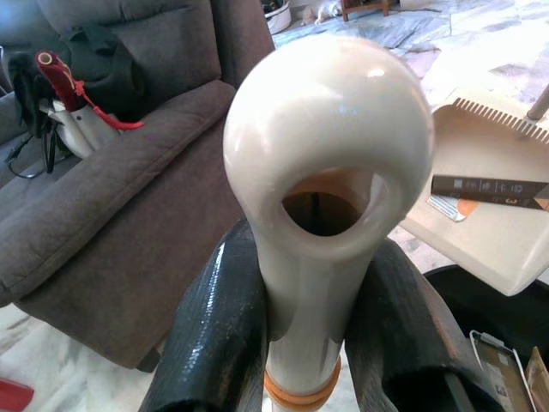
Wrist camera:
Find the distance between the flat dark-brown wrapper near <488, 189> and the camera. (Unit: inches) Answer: 21.1in.
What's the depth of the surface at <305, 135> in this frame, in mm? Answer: 71mm.
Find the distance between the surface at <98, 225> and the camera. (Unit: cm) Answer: 70.5cm.
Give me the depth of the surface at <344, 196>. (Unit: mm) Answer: 68mm.
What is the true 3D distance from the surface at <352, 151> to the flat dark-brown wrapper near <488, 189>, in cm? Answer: 55.8cm.
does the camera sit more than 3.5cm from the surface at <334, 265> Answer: Yes.
